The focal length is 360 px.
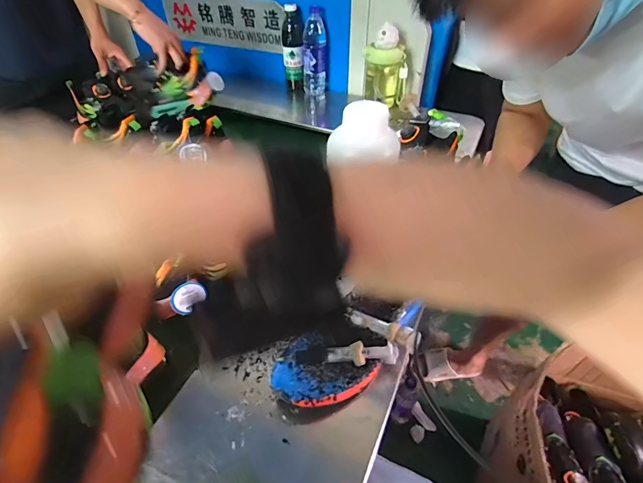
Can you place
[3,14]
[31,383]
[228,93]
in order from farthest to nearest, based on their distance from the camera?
[228,93]
[3,14]
[31,383]

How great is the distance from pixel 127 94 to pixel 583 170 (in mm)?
1092

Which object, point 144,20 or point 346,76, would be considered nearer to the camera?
point 144,20

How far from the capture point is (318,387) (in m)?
0.416

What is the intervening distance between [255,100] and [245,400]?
109.3cm

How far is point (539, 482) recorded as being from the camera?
0.595m

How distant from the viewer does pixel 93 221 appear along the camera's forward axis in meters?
0.097

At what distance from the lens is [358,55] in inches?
39.35

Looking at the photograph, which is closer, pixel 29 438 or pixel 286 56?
pixel 29 438

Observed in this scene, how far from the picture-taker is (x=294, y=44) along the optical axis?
100.7cm

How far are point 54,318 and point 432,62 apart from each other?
3.554 feet

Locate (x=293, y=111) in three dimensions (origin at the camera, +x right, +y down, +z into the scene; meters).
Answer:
(-0.090, -0.417, 1.141)

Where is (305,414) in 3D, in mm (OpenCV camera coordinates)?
(-19, 200, 416)

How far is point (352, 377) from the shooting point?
1.388ft

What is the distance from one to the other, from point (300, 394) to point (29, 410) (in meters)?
0.329

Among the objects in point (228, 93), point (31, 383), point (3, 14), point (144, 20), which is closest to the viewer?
point (31, 383)

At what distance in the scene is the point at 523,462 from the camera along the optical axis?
25.77 inches

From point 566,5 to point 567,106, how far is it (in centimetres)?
24.4

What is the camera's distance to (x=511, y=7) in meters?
0.372

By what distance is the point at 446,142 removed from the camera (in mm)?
684

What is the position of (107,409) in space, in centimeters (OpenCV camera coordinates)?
(-9.2, 7.2, 15.4)

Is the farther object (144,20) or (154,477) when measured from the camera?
(144,20)

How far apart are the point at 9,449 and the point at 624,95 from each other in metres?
0.644
